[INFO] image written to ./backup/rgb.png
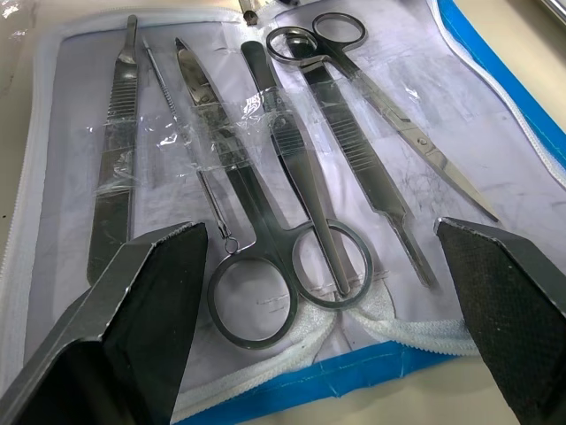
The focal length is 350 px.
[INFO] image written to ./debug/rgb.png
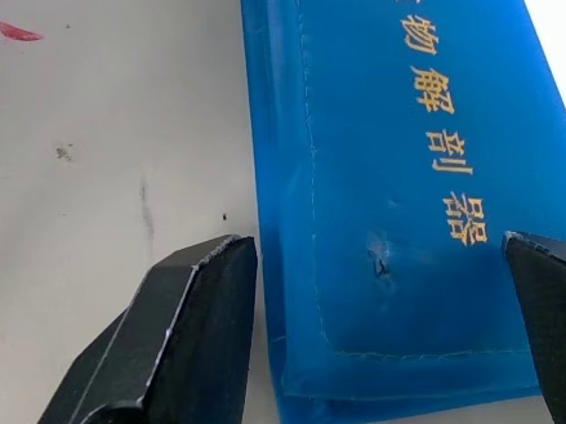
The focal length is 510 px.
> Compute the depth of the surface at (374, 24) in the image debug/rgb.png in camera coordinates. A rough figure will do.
about 5 inches
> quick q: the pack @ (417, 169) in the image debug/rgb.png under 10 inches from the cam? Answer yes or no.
yes
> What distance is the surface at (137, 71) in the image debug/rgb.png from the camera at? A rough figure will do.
about 5 inches
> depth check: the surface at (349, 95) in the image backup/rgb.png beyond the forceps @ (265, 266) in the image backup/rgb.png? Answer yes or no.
yes
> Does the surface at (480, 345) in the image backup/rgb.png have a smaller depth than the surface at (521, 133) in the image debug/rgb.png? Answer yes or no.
yes
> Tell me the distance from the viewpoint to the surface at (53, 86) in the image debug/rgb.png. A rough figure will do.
about 5 inches
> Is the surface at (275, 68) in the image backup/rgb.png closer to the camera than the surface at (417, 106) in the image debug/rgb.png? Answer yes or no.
no
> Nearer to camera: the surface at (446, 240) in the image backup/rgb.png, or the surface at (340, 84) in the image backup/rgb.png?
the surface at (446, 240) in the image backup/rgb.png
